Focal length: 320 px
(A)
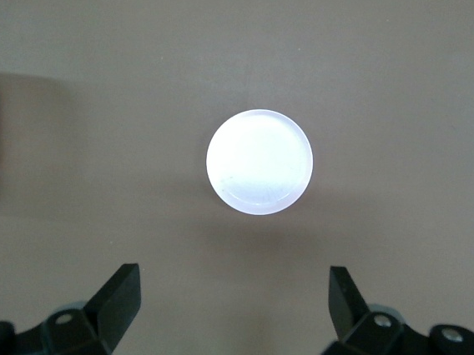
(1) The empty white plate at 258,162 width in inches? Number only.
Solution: 7.3
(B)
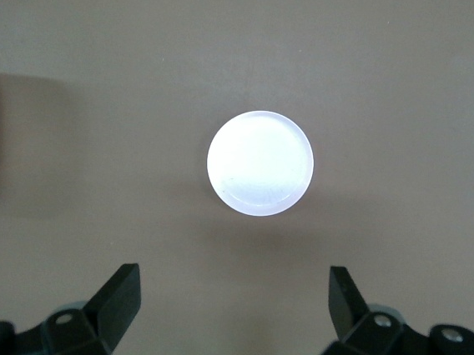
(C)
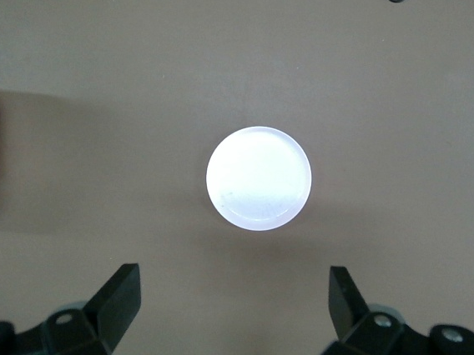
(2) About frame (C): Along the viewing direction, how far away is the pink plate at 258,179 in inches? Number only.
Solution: 22.8
